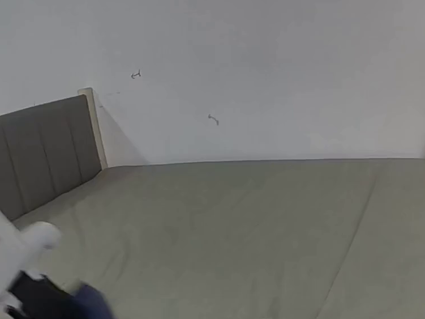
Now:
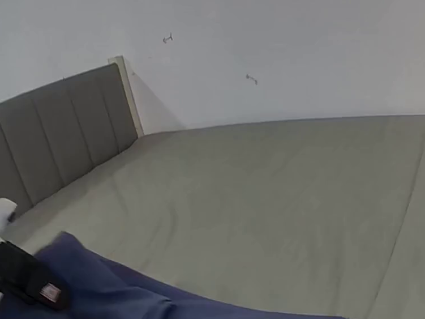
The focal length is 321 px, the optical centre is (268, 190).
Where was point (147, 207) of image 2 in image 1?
[104, 239]
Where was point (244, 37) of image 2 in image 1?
[208, 78]
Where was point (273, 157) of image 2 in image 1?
[227, 197]
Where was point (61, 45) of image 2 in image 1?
[34, 71]
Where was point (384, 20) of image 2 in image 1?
[342, 66]
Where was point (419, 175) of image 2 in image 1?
[364, 217]
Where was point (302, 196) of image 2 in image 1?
[250, 236]
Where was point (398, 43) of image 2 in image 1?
[355, 89]
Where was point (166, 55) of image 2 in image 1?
[133, 90]
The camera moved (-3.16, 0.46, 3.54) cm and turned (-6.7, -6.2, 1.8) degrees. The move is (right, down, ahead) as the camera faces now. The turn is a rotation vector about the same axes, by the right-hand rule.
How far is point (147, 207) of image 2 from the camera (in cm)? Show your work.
Same point in image 1: (104, 239)
Lens distortion: too large to triangulate
Depth by eye ≈ 71.0 cm
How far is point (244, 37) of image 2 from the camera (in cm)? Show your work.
Same point in image 1: (208, 78)
Lens distortion: too large to triangulate
Depth by eye ≈ 110.8 cm
